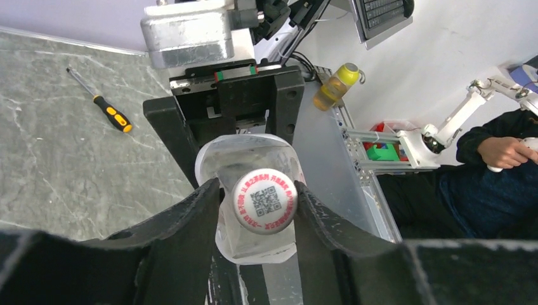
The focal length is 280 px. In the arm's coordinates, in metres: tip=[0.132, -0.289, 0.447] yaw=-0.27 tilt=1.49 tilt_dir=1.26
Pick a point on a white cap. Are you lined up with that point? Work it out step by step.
White cap: pixel (264, 192)
Spot straight below the gripper: (164, 290)
Error right in the image ≈ -0.005 m (as if seen from straight overhead; perspective puts the point's pixel right of the landing spot)
Error up in the image ≈ -0.015 m (as if seen from straight overhead; perspective puts the point's pixel above the landing spot)
Image right, in the arm's axes = (cos(yaw), sin(yaw)) = (cos(-0.27), sin(-0.27)) = (0.964, -0.267)
Image up, in the arm's axes = (-sin(yaw), cos(yaw)) = (0.267, 0.964)
Move = error right × image right + error up × image up = -0.005 × (0.964, -0.267) + (-0.015) × (0.267, 0.964) = (-0.009, -0.013) m
Goal = tip + move = (0.132, -0.289) + (-0.009, -0.013) = (0.123, -0.302) m
Length of the move = √((-0.009)² + (-0.013)²) = 0.016 m
Lined up (within 0.02 m)? 0.016 < 0.02, so yes
